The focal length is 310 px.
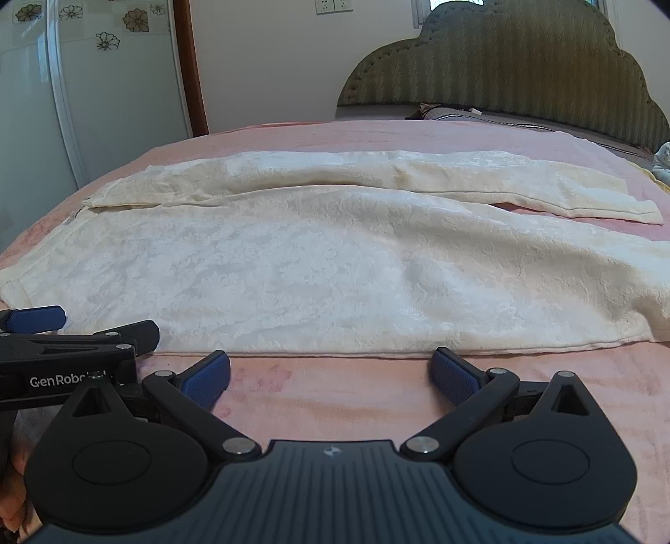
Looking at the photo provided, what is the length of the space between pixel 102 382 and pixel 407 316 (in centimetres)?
14.1

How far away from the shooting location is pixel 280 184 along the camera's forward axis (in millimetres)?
275

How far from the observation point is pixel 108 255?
0.239 m

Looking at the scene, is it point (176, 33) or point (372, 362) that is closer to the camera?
point (372, 362)

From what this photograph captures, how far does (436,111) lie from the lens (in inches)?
35.28

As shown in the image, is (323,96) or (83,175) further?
(323,96)

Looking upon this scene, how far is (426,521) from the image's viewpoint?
37 millimetres

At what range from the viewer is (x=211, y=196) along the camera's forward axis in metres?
0.287

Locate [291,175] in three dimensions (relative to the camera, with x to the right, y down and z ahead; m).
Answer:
(-0.038, -0.098, 0.271)

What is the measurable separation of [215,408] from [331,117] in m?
1.455

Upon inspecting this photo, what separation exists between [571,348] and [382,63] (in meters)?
1.381

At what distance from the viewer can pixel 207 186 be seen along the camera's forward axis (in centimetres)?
29.0

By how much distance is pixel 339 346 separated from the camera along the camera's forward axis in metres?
0.153

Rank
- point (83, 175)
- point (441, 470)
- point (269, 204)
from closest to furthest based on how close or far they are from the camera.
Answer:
point (441, 470), point (269, 204), point (83, 175)

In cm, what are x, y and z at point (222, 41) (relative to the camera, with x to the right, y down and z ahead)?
(-55.9, -122.4, 117.0)

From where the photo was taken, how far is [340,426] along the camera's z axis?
0.398 feet

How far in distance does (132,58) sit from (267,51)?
64.7 centimetres

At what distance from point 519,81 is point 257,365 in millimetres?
1491

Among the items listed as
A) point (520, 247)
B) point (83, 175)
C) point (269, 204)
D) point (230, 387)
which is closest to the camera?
point (230, 387)

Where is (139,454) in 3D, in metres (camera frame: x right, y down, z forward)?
(-0.038, 0.033, 0.047)

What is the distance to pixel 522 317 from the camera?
6.04 inches

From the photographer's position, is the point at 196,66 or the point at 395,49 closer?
the point at 395,49

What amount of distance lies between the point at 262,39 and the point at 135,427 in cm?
165.2
